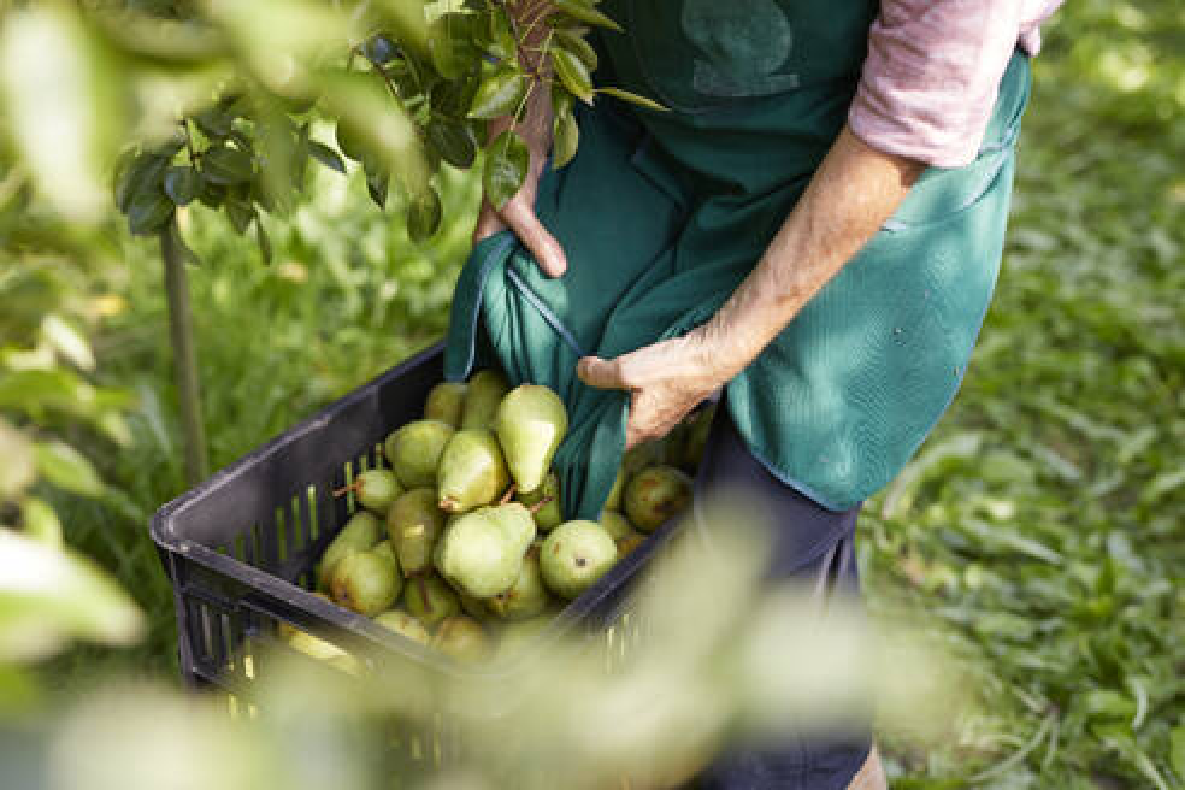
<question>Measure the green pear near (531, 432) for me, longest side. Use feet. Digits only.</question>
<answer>0.3</answer>
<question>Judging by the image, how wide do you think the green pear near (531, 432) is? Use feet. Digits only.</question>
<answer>0.2</answer>
